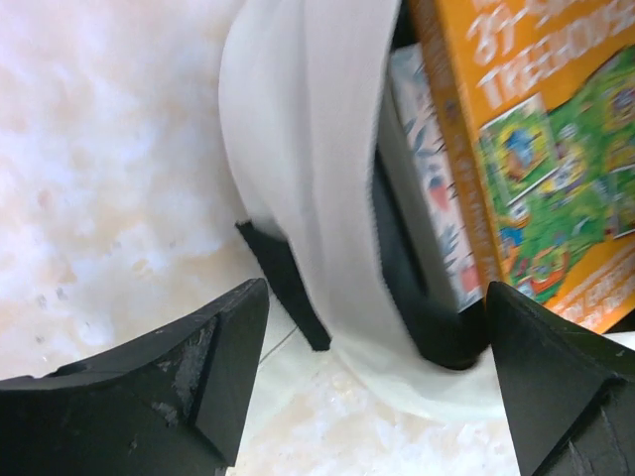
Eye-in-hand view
Question: Determine whether the book at pixel (x=541, y=64) is within 9 centimetres of the end-effector fingertips.
Answer: Nope

